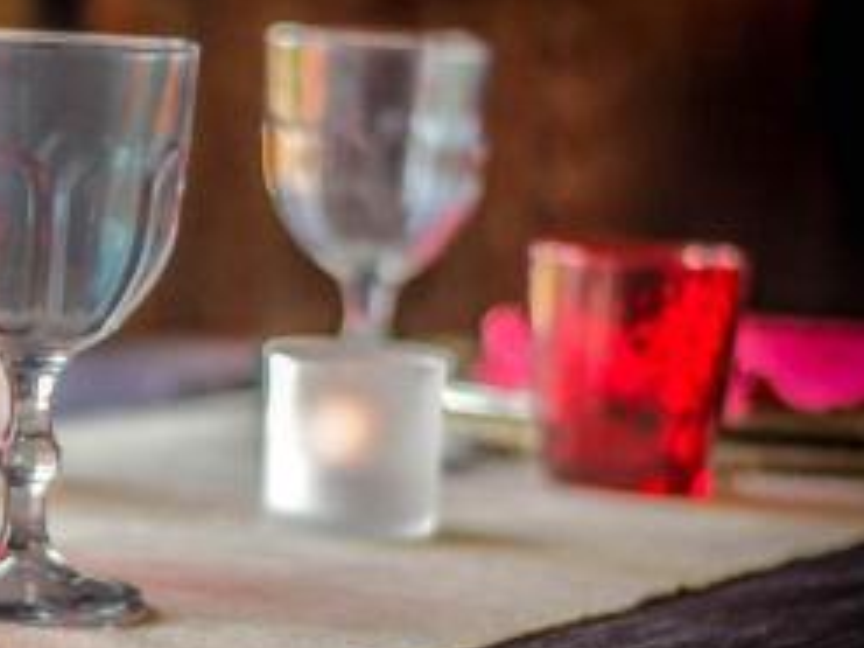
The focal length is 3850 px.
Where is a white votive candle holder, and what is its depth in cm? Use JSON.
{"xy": [355, 436], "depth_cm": 127.6}
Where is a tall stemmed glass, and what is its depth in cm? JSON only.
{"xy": [40, 253], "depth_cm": 109.4}
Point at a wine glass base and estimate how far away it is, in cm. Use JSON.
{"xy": [26, 593], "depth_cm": 111.4}
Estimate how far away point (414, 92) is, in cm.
144.0
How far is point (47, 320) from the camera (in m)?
1.101
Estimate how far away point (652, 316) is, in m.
1.369
